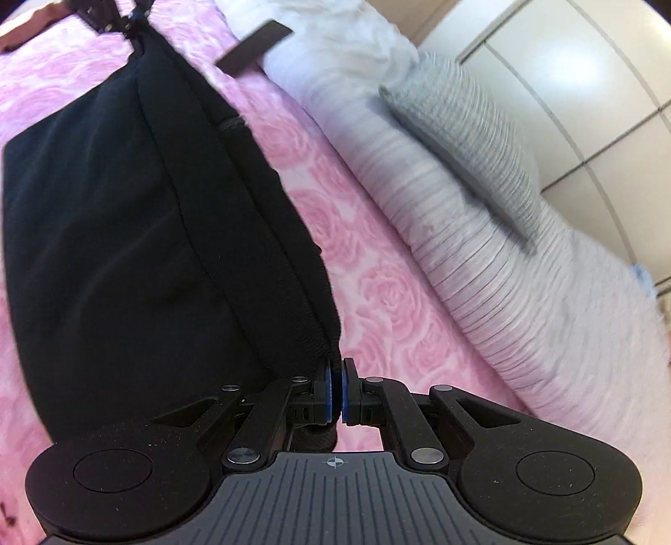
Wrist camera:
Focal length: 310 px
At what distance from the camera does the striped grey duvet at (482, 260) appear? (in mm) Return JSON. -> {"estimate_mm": 454}
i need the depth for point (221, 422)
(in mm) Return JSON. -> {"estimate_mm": 72}
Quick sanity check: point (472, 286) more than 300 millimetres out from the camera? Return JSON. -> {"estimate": true}
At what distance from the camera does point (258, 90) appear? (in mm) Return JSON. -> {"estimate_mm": 506}
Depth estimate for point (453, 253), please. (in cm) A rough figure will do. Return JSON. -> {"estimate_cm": 45}
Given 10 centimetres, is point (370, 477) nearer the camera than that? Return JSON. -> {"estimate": true}
